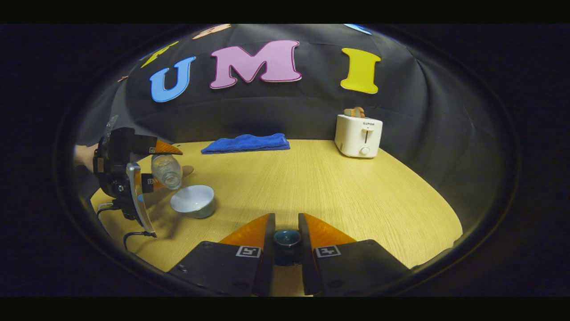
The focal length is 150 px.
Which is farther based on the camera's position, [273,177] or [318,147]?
[318,147]

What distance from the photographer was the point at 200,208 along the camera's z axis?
18.9cm

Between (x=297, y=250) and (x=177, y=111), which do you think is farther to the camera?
(x=177, y=111)

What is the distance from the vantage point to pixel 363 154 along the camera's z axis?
41.5 cm

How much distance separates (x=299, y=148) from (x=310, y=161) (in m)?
0.129

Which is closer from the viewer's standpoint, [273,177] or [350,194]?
[350,194]

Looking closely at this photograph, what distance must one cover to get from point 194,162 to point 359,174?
53.7 cm

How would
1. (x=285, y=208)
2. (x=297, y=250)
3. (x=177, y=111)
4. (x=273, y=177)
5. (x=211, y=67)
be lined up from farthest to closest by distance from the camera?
(x=177, y=111) → (x=211, y=67) → (x=273, y=177) → (x=285, y=208) → (x=297, y=250)

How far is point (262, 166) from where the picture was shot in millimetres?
408

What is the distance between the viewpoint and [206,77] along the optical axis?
1.444 ft

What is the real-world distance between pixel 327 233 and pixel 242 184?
260 millimetres

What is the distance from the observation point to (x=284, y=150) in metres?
0.533

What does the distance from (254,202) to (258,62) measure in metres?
0.566

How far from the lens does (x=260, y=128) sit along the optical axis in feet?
1.992

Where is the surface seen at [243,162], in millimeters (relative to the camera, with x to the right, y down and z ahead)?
(-136, -4, 438)

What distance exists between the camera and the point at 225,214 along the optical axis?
22.4 centimetres

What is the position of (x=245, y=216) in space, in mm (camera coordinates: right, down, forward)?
(-70, 102, 221)

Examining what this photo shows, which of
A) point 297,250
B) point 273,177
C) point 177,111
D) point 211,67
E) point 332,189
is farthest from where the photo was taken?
point 177,111

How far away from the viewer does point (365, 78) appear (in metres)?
0.427

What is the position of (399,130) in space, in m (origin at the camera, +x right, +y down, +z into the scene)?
(0.584, -0.194, 0.545)

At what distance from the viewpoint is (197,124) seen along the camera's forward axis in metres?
0.584

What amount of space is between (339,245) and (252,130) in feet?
2.023

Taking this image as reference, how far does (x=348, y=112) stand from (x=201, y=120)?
2.129 ft
